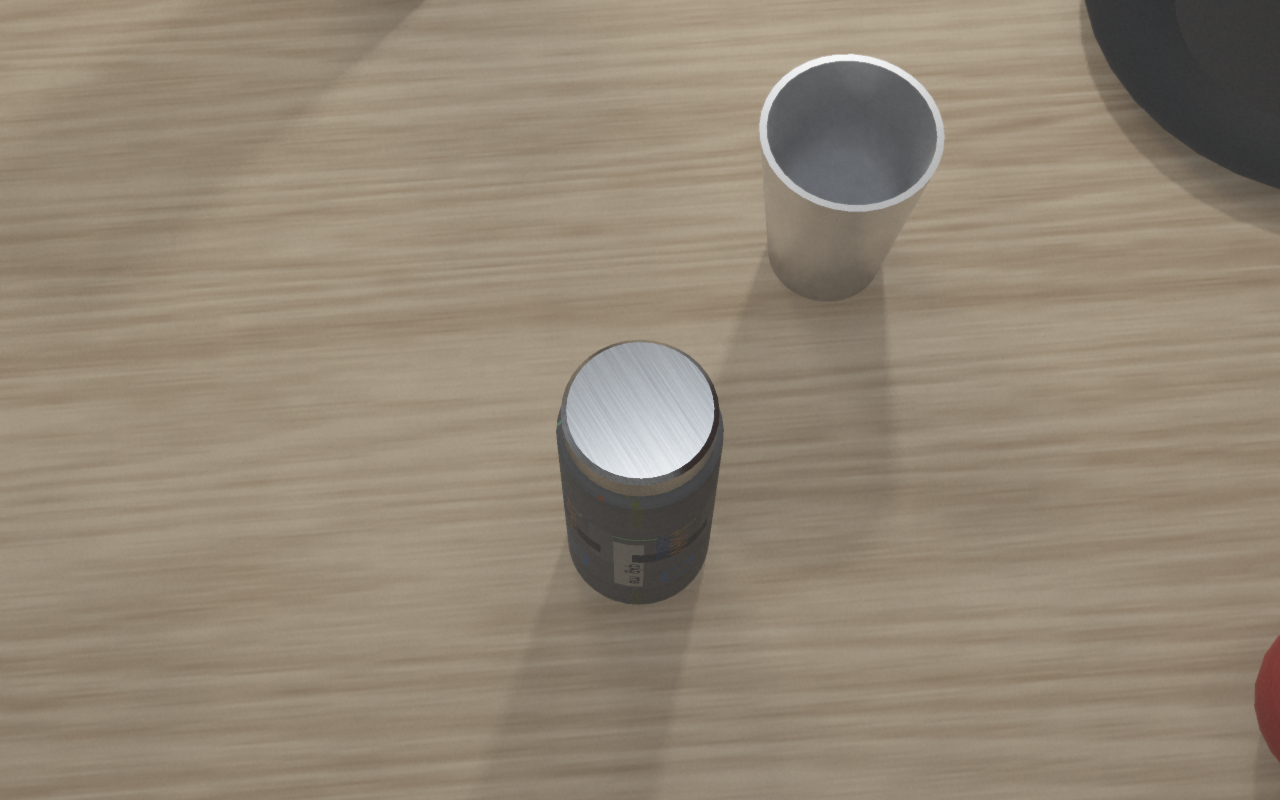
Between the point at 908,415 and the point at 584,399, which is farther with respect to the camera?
the point at 908,415

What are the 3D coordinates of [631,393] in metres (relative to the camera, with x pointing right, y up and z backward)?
(-0.003, 0.002, -0.574)

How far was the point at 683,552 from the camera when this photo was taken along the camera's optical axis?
64.1cm

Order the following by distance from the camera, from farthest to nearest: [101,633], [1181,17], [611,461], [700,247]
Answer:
[1181,17] > [700,247] > [101,633] > [611,461]

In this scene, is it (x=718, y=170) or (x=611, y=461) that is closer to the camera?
(x=611, y=461)

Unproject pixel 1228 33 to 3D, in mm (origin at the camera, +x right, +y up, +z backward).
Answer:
(298, 186, -812)

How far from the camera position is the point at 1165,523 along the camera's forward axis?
2.332ft

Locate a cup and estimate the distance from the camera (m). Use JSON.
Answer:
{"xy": [847, 159], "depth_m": 0.741}

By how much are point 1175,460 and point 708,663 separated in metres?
0.232

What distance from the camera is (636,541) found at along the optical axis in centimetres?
61.1

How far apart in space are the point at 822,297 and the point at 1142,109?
197 mm

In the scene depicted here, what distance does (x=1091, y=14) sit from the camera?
800 millimetres

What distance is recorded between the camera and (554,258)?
76.3 cm

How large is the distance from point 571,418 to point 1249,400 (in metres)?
0.346

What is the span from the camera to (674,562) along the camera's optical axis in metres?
0.646

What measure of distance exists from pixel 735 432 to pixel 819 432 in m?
0.038

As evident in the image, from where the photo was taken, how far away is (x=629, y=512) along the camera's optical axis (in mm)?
581

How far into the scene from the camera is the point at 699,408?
0.572 metres
